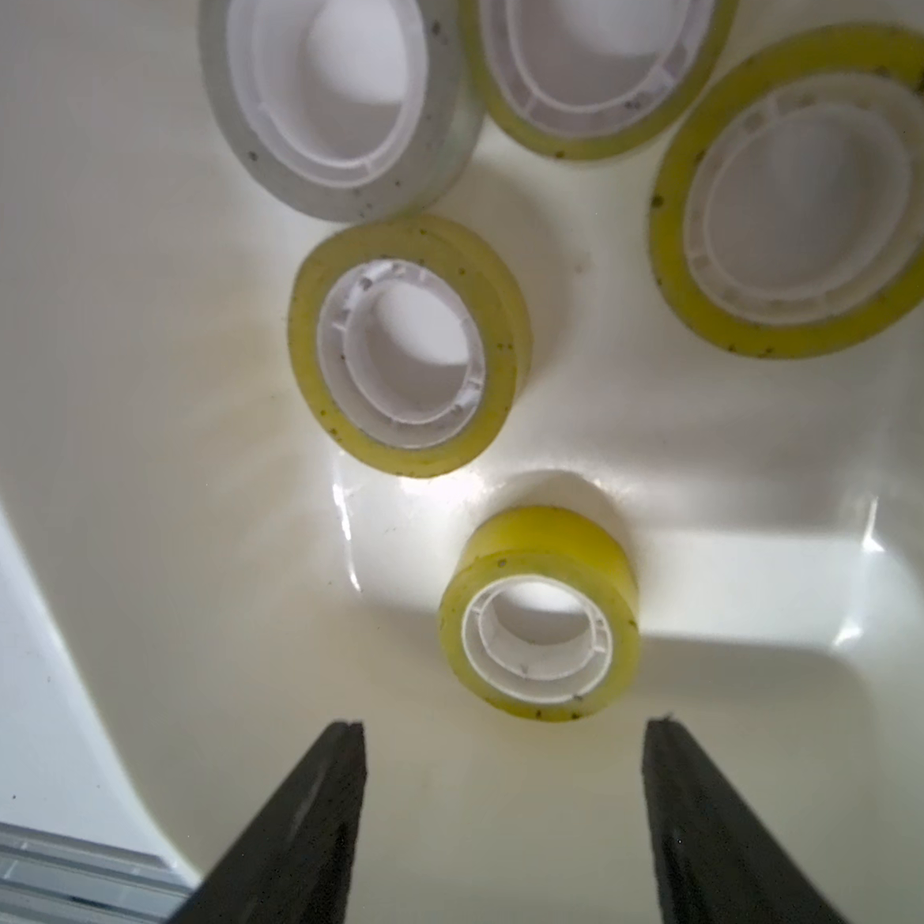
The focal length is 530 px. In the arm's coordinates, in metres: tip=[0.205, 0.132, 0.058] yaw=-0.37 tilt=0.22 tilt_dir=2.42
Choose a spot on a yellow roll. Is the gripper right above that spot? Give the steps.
Yellow roll: at (541, 553)
Where the gripper would land: (537, 583)
Gap right in the picture ≈ 0.003 m
Gap up in the picture ≈ 0.018 m
Picture right, in the arm's axes = (cos(yaw), sin(yaw)) = (cos(-0.37), sin(-0.37)) = (0.932, -0.362)
Picture up, in the arm's axes = (-sin(yaw), cos(yaw)) = (0.362, 0.932)
Move = gap right × picture right + gap up × picture up = 0.003 × (0.932, -0.362) + 0.018 × (0.362, 0.932) = (0.009, 0.016) m
New position = tip + move = (0.205, 0.132) + (0.009, 0.016) = (0.214, 0.148) m
Distance to move = √(0.009² + 0.016²) = 0.018 m
Lined up (within 0.02 m)? 0.018 < 0.02, so yes
